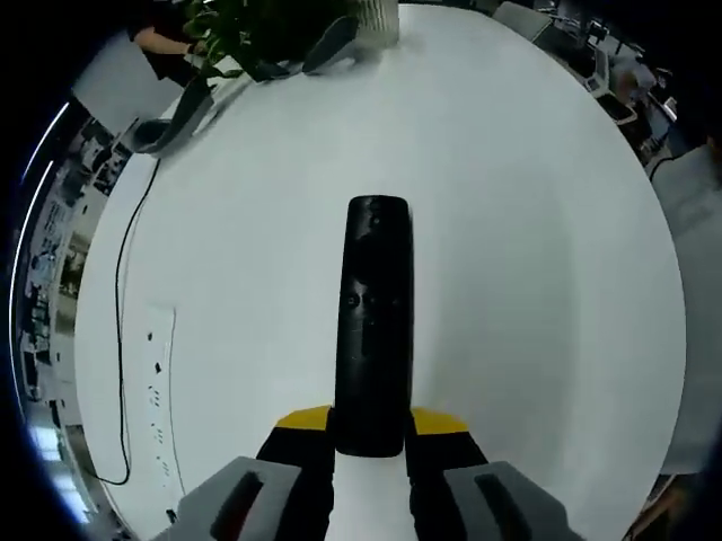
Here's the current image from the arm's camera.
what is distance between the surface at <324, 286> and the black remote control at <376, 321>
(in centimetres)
4.7 cm

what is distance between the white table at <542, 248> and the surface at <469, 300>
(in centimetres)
7.1 cm

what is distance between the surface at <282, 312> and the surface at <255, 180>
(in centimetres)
12.6 cm

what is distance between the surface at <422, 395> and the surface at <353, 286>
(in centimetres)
7.3 cm

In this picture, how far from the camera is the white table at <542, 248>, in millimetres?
136 mm

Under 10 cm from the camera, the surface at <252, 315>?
Nope

